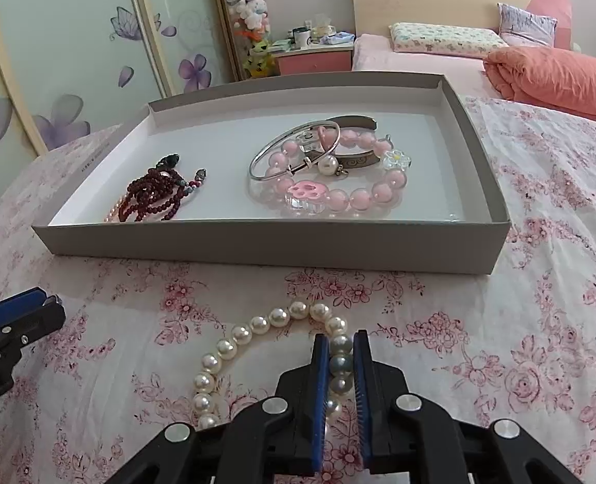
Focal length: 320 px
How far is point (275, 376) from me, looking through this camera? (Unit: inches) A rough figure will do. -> 5
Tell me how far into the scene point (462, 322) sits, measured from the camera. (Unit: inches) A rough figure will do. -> 5
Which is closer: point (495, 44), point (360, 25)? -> point (495, 44)
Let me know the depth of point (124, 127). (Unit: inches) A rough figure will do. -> 12
